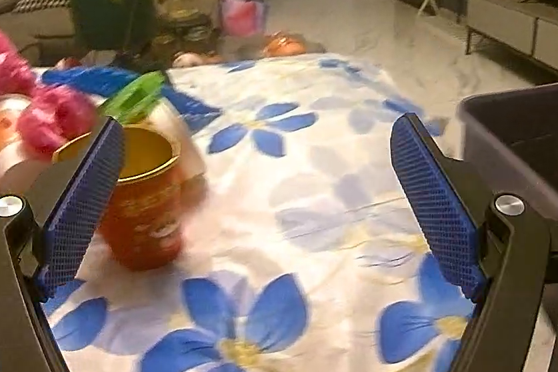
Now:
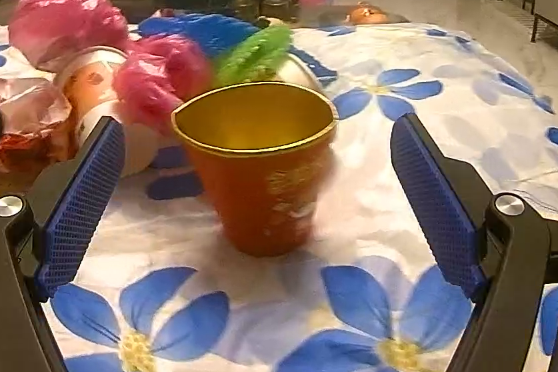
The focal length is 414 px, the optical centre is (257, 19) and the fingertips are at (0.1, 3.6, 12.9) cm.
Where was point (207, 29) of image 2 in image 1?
[92, 78]
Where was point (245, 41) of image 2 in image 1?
[124, 88]
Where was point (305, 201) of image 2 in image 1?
[163, 223]
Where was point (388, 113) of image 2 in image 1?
[259, 146]
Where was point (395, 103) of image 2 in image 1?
[267, 136]
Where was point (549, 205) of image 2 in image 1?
[400, 225]
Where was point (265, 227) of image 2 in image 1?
[134, 245]
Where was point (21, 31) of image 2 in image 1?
out of view
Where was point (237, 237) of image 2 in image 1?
[115, 253]
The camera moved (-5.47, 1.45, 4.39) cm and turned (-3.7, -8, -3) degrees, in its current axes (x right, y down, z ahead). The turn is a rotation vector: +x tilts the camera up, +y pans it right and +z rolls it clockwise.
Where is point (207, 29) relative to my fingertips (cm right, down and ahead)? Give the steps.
In image 1: (92, 78)
Lens distortion: too large to triangulate
Depth ≈ 28.0 cm
Right of the camera = (x - centre x) · depth / focal length = (207 - 257) · 28.0 / 414 = -3.4 cm
Down from the camera = (y - centre y) · depth / focal length = (29 - 19) · 28.0 / 414 = 0.7 cm
From the fingertips = (right, down, depth) - fingertips = (-3.4, 0.7, 28.0) - (0.1, 3.6, 12.9) = (-3.5, -2.9, 15.1) cm
Between the fingers? no
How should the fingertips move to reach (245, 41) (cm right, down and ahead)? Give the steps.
In image 1: (124, 88)
Lens distortion: too large to triangulate
Depth ≈ 28.8 cm
Right of the camera = (x - centre x) · depth / focal length = (245 - 257) · 28.8 / 414 = -0.8 cm
Down from the camera = (y - centre y) · depth / focal length = (41 - 19) · 28.8 / 414 = 1.5 cm
From the fingertips = (right, down, depth) - fingertips = (-0.8, 1.5, 28.8) - (0.1, 3.6, 12.9) = (-0.9, -2.1, 15.9) cm
Between the fingers? no
